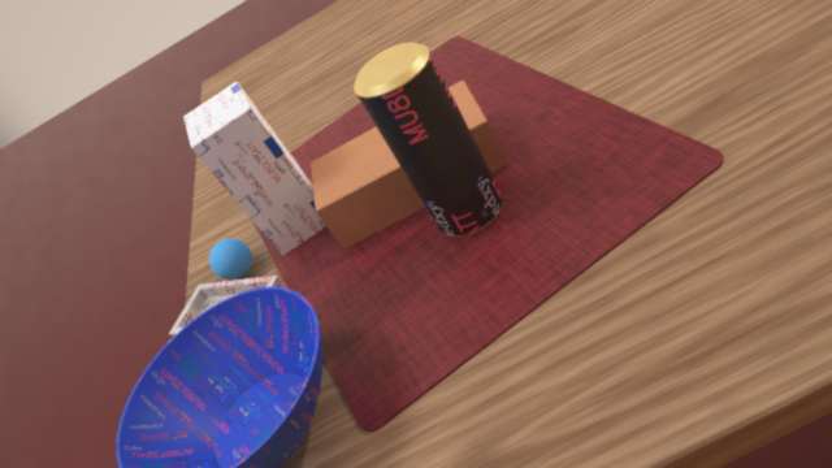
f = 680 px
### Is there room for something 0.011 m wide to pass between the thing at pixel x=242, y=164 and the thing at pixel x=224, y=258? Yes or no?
yes

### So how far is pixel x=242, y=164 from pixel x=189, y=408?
around 0.186 m

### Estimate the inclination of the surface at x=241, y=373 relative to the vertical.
around 39°

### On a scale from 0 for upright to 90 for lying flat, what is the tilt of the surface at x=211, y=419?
around 40°

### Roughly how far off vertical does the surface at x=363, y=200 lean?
around 0°

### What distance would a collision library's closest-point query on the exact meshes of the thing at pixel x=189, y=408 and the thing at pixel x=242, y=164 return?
around 0.104 m

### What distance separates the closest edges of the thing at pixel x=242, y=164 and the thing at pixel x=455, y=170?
around 0.108 m

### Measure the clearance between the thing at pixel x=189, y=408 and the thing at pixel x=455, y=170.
around 0.107 m

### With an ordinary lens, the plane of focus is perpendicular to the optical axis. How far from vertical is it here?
around 36°

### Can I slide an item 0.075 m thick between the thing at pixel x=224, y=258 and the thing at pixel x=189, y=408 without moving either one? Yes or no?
yes

